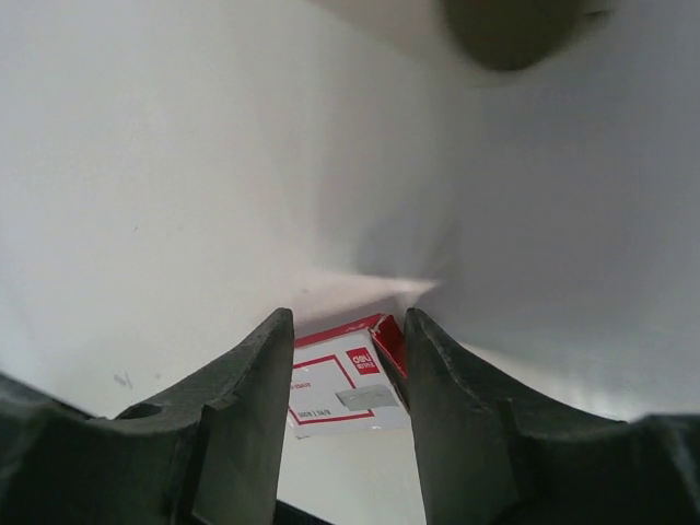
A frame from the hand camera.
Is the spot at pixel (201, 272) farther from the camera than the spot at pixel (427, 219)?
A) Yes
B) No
A) Yes

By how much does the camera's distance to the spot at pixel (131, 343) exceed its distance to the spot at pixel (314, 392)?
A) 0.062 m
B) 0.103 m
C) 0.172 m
B) 0.103 m

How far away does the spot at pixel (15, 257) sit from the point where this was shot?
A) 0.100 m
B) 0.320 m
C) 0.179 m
B) 0.320 m

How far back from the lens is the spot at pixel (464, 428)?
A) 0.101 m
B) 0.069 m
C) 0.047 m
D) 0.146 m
B) 0.069 m

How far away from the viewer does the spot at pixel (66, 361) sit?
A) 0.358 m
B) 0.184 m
A) 0.358 m

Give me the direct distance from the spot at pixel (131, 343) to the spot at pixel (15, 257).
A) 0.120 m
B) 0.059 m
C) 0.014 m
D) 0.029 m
A) 0.120 m

